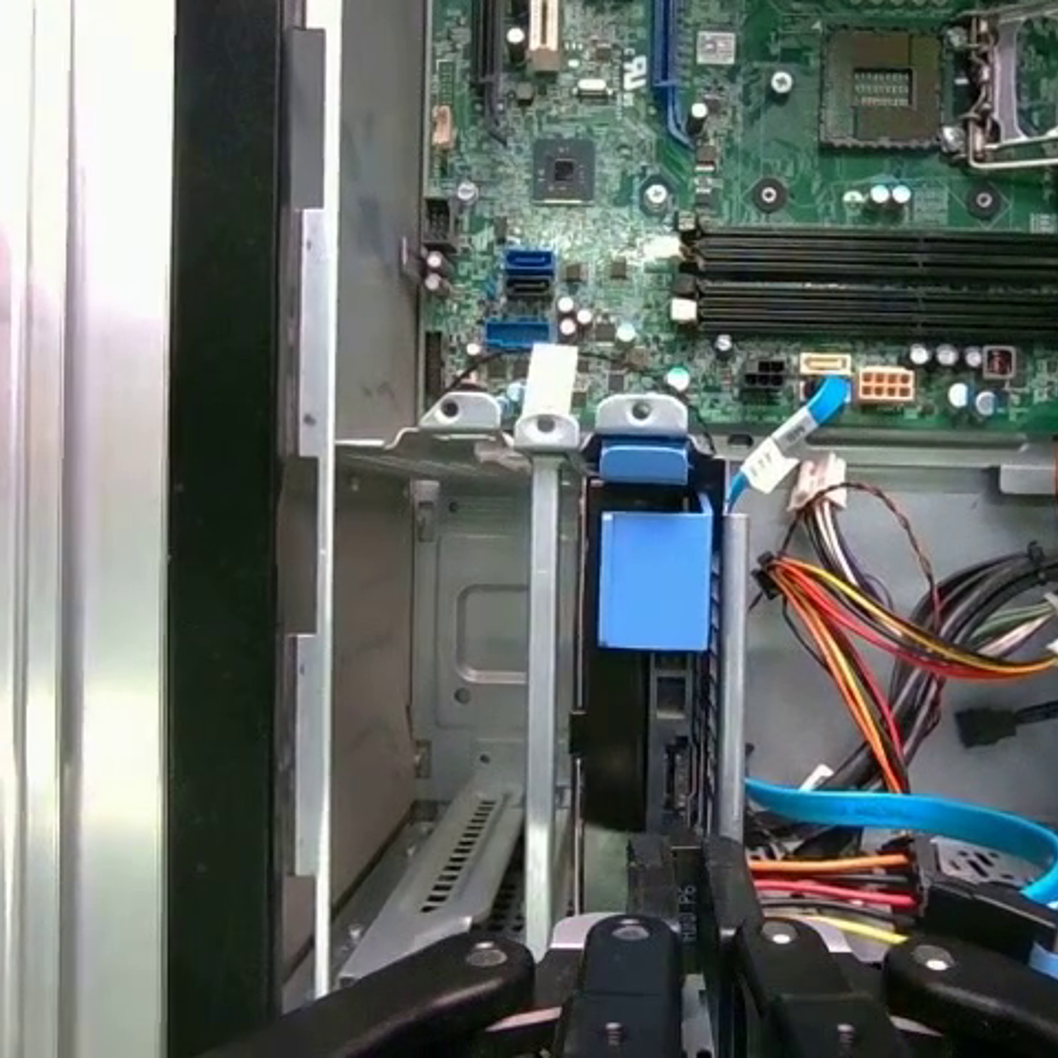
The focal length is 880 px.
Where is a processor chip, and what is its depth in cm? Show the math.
Position in the image: (882, 78)
Endpoints: (824, 88), (941, 92)
Apparent span = √((941 - 824)² + (92 - 88)²) = 117 px
Physical span ≈ 4.1 cm
Distance = focal length × physical span / apparent span = 880 × 4.1 / 117 = 30.8 cm
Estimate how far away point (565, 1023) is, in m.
0.091
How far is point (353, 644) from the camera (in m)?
0.251
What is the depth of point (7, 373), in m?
0.325
